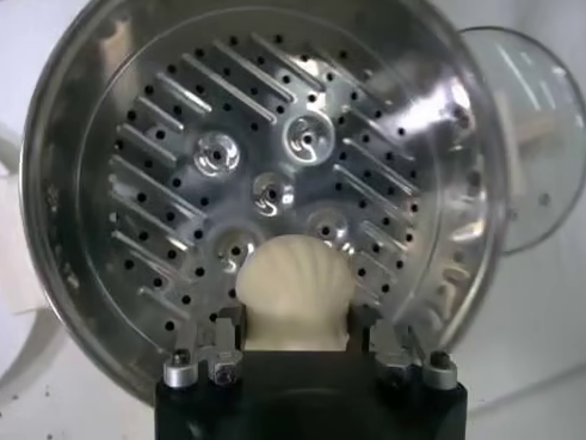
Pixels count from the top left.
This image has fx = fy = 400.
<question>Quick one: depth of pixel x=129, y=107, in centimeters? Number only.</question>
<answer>28.3</answer>
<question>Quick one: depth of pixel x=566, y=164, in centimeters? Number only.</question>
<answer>53.9</answer>
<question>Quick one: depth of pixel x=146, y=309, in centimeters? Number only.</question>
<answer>28.6</answer>
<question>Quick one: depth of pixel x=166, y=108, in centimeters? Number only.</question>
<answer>28.9</answer>
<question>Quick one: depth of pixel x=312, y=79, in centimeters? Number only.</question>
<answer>31.5</answer>
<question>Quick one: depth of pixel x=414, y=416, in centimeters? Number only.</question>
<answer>12.8</answer>
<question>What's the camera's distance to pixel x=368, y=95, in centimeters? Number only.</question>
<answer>32.5</answer>
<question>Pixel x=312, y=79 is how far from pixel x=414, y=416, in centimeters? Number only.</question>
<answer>25.7</answer>
